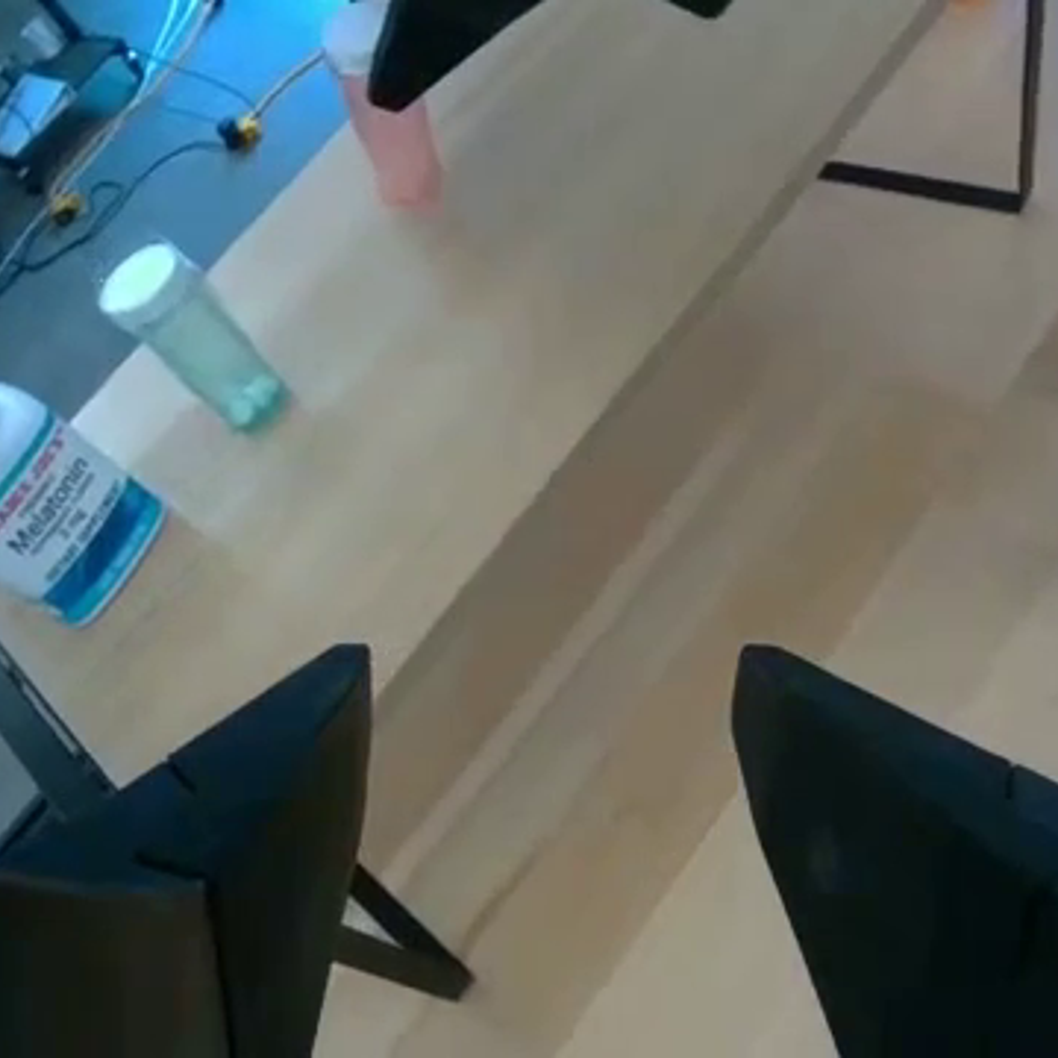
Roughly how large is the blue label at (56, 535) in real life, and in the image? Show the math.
Real size ≈ 4.8 cm
Edges: (15, 591), (112, 462)
Size in pixels = √((112 − 15)² + (591 − 462)²) = 161 px
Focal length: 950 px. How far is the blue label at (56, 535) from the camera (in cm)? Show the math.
Distance = focal length × real size / size in pixels = 950 × 4.8 / 161 = 28.3 cm
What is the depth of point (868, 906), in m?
0.078
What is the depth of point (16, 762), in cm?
172.0
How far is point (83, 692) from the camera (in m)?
0.286
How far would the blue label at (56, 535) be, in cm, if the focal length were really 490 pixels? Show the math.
Distance = focal length × real size / size in pixels = 490 × 4.8 / 161 = 14.6 cm
